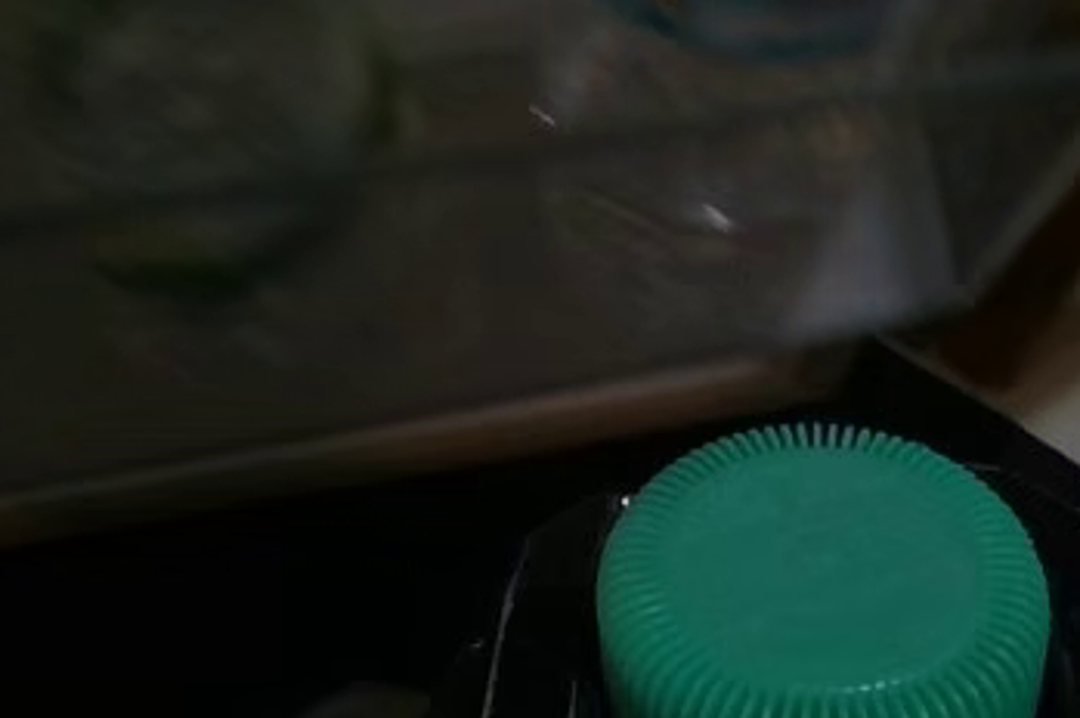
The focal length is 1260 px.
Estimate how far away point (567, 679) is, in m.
0.08
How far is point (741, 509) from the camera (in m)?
0.08
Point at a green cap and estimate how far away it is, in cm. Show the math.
Location: (824, 648)
Opposite edges: (604, 668), (1044, 668)
Size in the image = 1044 - 604 = 440 px
Real size: about 2.5 cm
Depth = focal length * real size / size in the image = 1260 * 2.5 / 440 = 7.2 cm
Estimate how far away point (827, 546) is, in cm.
7.5
